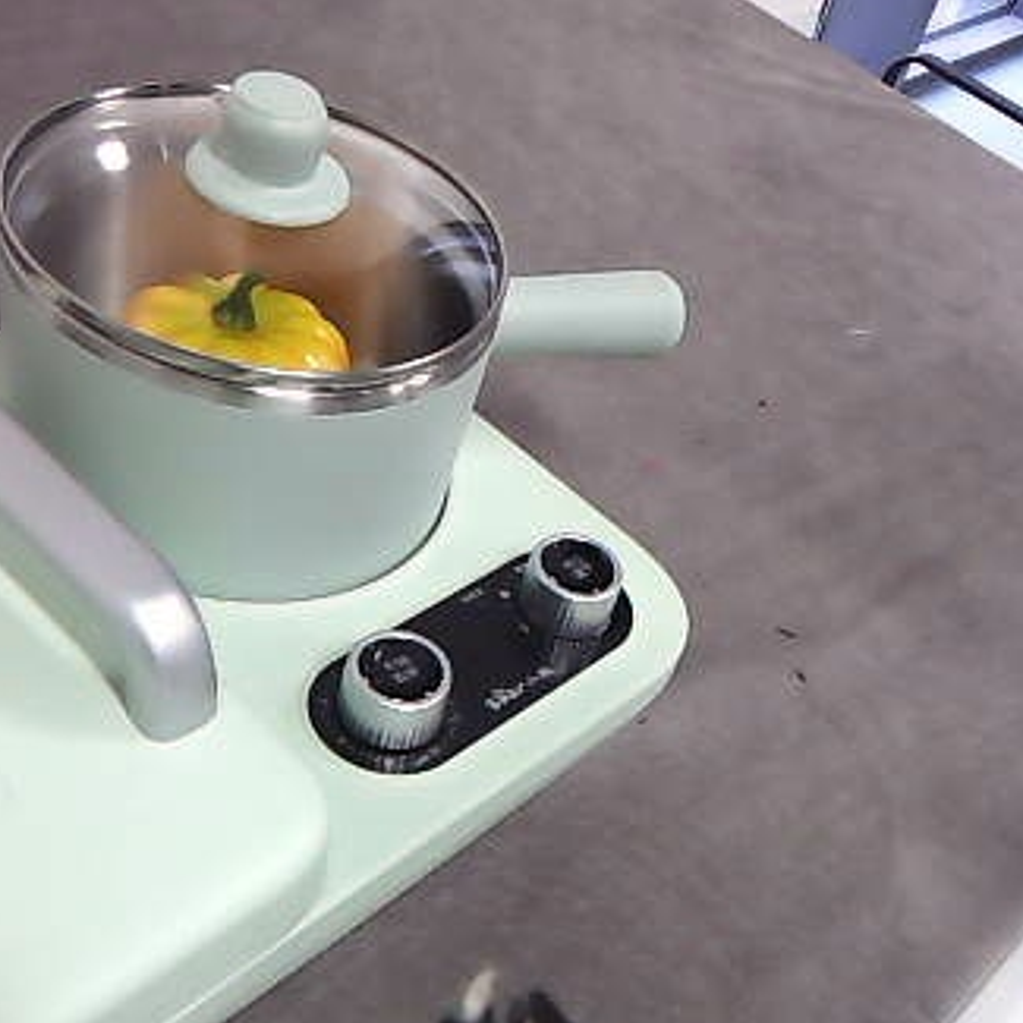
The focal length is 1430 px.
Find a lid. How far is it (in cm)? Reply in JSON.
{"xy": [140, 187], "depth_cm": 44.7}
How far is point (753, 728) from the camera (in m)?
0.558
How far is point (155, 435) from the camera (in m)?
0.410
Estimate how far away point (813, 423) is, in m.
0.704
